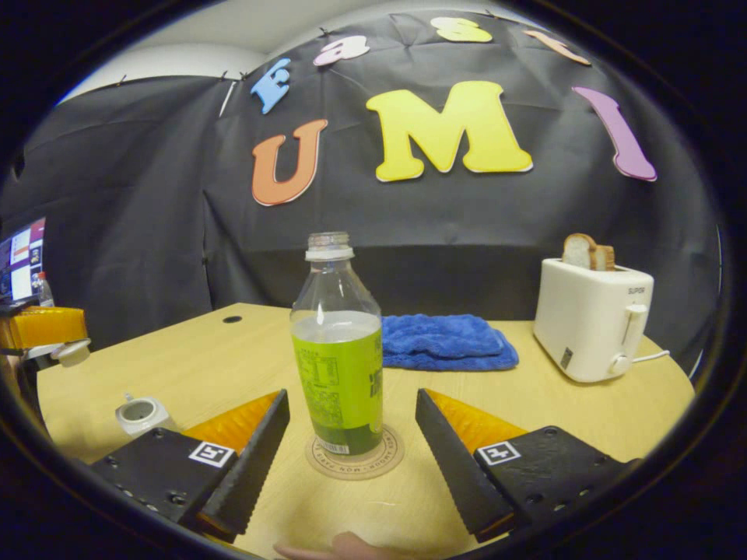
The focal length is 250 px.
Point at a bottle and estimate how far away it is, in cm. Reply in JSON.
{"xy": [336, 320], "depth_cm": 14.2}
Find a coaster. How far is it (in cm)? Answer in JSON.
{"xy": [346, 467], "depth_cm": 16.5}
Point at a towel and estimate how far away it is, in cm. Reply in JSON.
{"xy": [450, 343], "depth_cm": 34.4}
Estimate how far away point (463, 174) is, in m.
0.442
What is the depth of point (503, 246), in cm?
42.6
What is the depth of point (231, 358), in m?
0.409
